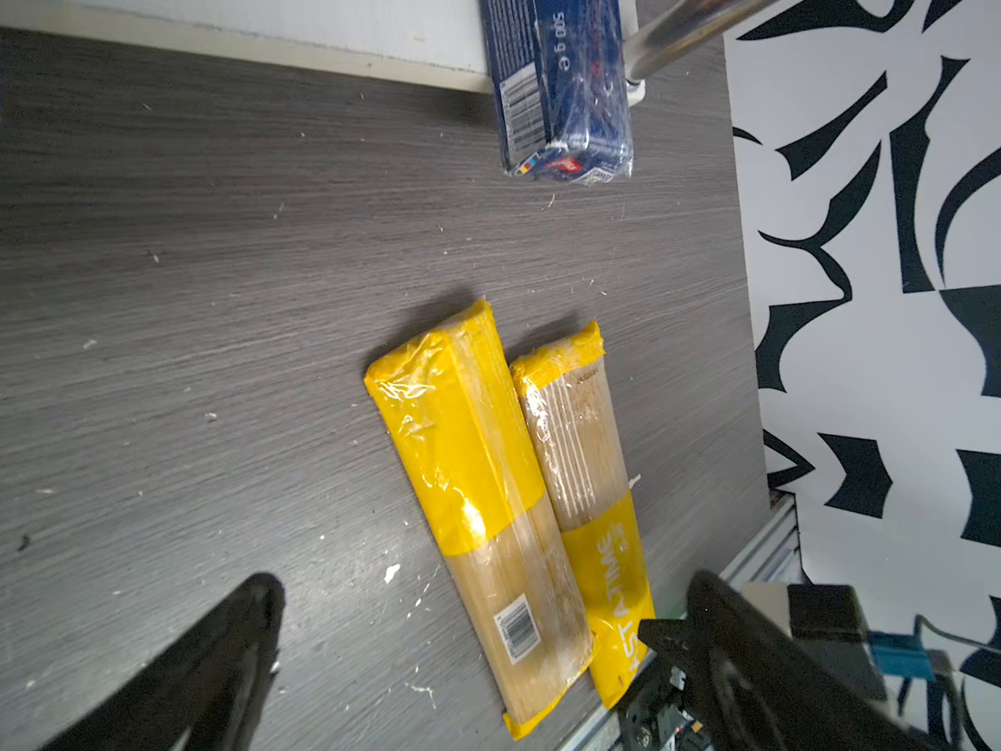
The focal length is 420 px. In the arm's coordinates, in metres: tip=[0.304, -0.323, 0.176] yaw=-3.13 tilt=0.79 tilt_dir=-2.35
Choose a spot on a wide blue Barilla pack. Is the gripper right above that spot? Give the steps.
Wide blue Barilla pack: at (557, 66)
Spot straight below the gripper: (300, 477)
Error right in the image ≈ 0.084 m
Error up in the image ≈ 0.186 m
Image right, in the arm's axes = (cos(yaw), sin(yaw)) = (cos(-3.13), sin(-3.13)) = (-1.000, -0.012)
Image up, in the arm's axes = (-sin(yaw), cos(yaw)) = (0.012, -1.000)
Move = error right * image right + error up * image up = 0.084 * (-1.000, -0.012) + 0.186 * (0.012, -1.000) = (-0.082, -0.187) m
Goal = tip + move = (0.304, -0.323) + (-0.082, -0.187) = (0.222, -0.510) m
Length of the move = sqrt((-0.082)^2 + (-0.187)^2) = 0.204 m
Lined up (within 0.02 m)? 0.204 >= 0.02, so no
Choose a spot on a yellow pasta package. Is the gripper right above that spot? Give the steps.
Yellow pasta package: at (560, 382)
Spot straight below the gripper: (300, 477)
Error right in the image ≈ 0.175 m
Error up in the image ≈ 0.050 m
Image right, in the arm's axes = (cos(yaw), sin(yaw)) = (cos(-3.13), sin(-3.13)) = (-1.000, -0.012)
Image up, in the arm's axes = (-sin(yaw), cos(yaw)) = (0.012, -1.000)
Move = error right * image right + error up * image up = 0.175 * (-1.000, -0.012) + 0.050 * (0.012, -1.000) = (-0.174, -0.052) m
Goal = tip + move = (0.304, -0.323) + (-0.174, -0.052) = (0.130, -0.375) m
Length of the move = sqrt((-0.174)^2 + (-0.052)^2) = 0.182 m
Lined up (within 0.02 m)? 0.182 >= 0.02, so no
